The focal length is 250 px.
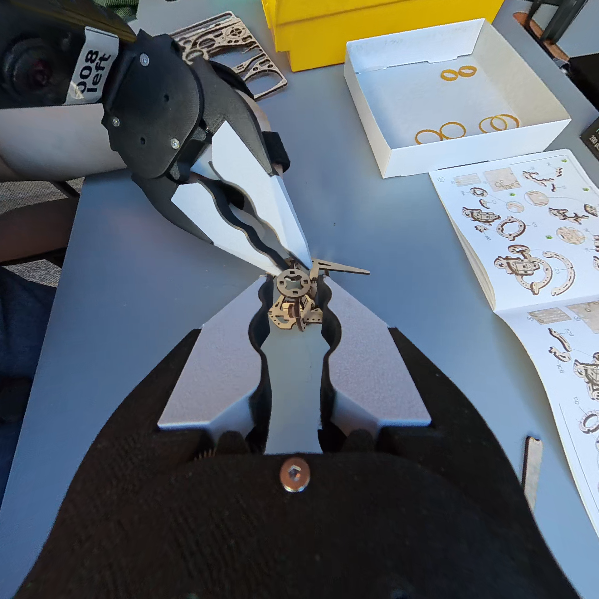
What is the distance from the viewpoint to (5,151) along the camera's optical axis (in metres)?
0.254

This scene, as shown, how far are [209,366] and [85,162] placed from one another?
1.074 feet

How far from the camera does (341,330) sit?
93 millimetres

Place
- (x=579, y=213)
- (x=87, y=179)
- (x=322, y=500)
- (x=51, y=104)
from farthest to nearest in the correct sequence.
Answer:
(x=87, y=179), (x=579, y=213), (x=51, y=104), (x=322, y=500)

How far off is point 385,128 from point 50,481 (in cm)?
44.1

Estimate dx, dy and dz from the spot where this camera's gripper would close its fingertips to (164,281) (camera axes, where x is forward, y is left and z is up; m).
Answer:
(0.080, 0.124, 0.003)

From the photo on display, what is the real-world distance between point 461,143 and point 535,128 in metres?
0.068

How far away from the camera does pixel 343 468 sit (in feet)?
0.167

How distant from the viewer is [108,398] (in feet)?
0.647

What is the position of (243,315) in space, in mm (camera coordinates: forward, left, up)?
(101, 23, -7)

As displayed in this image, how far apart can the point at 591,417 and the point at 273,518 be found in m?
0.232

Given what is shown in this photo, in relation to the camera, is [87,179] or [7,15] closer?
[7,15]

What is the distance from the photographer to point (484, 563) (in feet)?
0.130

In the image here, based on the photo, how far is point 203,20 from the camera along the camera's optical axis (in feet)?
1.366

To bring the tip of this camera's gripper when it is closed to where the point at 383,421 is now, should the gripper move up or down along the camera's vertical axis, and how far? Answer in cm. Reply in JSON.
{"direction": "down", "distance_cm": 4.4}

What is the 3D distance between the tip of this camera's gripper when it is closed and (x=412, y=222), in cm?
15.2

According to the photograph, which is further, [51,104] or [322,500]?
[51,104]

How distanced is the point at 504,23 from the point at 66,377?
2.190ft

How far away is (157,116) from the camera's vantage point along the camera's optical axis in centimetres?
15.1

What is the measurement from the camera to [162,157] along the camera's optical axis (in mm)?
160

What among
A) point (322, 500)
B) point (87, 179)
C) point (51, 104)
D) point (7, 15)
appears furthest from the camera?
point (87, 179)

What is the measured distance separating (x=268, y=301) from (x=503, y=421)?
18.5 cm

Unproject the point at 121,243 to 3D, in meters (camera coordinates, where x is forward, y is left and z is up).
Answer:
(0.252, 0.179, 0.056)

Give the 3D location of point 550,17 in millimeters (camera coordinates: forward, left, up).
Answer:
(349, -349, 392)

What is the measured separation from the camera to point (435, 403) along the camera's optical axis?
0.068m

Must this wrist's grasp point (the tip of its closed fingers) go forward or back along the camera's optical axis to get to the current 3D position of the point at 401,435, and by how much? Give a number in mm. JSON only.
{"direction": "back", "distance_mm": 92}

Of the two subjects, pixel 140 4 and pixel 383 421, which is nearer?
pixel 383 421
